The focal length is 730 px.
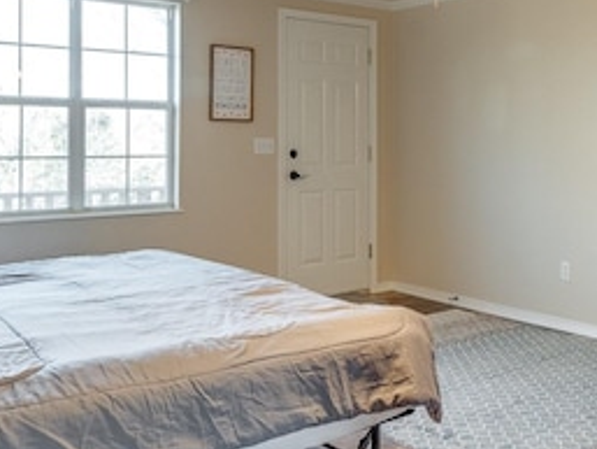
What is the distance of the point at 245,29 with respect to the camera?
5.19 m

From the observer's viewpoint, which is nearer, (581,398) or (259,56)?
(581,398)

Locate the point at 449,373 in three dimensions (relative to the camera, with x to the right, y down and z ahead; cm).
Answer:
(83, 78, 399)

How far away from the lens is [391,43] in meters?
5.98

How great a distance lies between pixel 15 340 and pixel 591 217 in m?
3.50

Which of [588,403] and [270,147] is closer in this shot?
[588,403]

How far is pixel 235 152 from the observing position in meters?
5.28

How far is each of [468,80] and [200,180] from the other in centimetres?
207

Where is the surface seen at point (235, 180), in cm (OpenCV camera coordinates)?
(-42, -33, 530)

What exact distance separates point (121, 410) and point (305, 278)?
12.3 feet

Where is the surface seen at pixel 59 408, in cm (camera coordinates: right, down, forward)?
(-56, 43, 192)

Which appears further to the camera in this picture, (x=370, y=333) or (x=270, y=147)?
(x=270, y=147)

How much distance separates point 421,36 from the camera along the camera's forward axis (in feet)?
18.7

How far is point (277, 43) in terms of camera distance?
17.6ft

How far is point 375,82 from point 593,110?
1998 millimetres

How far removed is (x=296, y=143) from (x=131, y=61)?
53.3 inches

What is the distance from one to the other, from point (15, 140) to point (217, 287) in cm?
225

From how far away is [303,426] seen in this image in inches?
87.4

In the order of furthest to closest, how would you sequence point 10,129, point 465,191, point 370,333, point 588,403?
point 465,191 → point 10,129 → point 588,403 → point 370,333

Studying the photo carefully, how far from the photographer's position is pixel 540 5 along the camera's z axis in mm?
4687

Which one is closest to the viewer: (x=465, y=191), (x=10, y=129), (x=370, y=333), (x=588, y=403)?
(x=370, y=333)

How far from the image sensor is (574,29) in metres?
4.47

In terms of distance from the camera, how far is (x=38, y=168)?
15.2 feet
